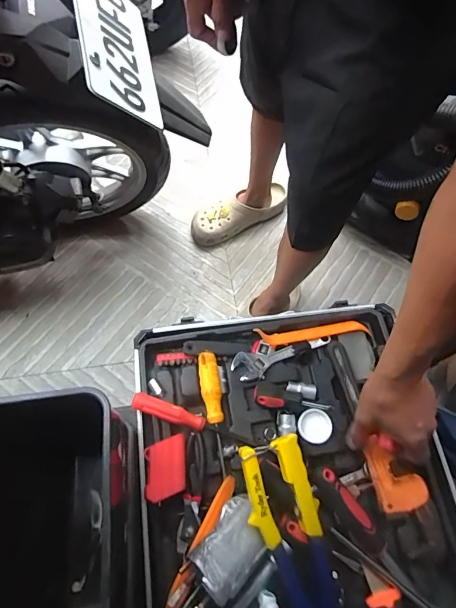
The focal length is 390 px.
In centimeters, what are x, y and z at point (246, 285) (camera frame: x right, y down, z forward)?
(4.6, -4.7, 96.8)

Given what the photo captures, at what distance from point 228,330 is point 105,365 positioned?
45.6 cm

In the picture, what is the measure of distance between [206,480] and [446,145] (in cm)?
63.9

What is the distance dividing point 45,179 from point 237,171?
69.1cm

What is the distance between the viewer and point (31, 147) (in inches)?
28.80

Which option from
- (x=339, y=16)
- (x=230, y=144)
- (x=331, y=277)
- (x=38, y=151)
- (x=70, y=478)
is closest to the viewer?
(x=339, y=16)

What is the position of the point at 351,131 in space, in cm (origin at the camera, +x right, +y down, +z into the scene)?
(13.9, -19.5, 43.1)

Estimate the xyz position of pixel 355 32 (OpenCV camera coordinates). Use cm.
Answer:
(12.8, -27.2, 38.1)

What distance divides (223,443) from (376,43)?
46.5 centimetres

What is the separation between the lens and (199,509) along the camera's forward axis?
0.452 m

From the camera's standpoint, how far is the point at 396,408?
0.401 metres

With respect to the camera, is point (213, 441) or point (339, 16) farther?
point (213, 441)

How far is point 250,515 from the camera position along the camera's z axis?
431 mm

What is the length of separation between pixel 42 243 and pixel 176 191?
1.471 ft

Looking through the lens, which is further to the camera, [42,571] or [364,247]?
[364,247]

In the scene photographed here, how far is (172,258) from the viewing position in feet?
3.294

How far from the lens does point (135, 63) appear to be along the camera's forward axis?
56.2 cm

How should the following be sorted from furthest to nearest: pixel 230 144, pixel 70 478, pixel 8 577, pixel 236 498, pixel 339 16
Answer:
pixel 230 144
pixel 70 478
pixel 8 577
pixel 236 498
pixel 339 16

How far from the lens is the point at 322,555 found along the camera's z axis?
421 mm

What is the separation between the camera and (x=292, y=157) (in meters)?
0.497

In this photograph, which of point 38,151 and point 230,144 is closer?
point 38,151

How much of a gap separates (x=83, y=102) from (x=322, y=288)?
0.660 meters

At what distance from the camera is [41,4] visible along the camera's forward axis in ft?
1.505
